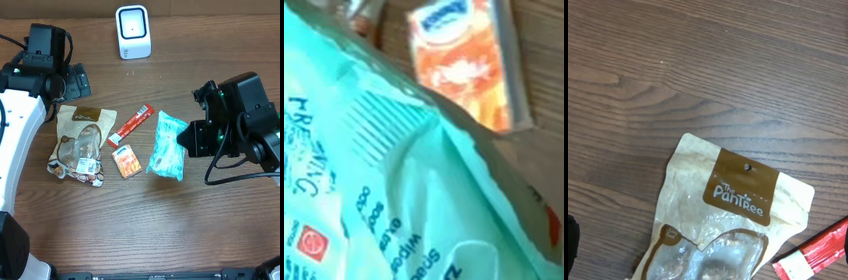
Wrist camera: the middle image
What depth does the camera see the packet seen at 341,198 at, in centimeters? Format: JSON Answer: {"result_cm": 9.8}
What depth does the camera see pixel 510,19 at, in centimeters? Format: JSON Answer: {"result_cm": 31.7}
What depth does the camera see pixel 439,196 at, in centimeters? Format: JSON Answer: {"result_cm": 8.4}
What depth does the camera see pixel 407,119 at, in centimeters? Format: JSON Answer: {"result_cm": 9.0}
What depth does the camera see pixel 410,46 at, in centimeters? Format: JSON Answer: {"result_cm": 32.7}
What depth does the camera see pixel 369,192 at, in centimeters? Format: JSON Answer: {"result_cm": 9.0}
